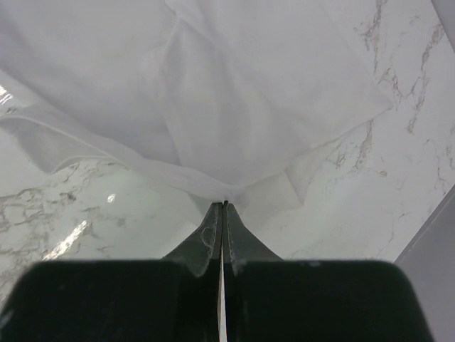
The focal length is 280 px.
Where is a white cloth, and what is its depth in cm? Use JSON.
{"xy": [206, 94], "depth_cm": 27.2}
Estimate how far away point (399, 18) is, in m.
0.345
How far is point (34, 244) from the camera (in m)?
0.235
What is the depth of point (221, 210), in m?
0.133
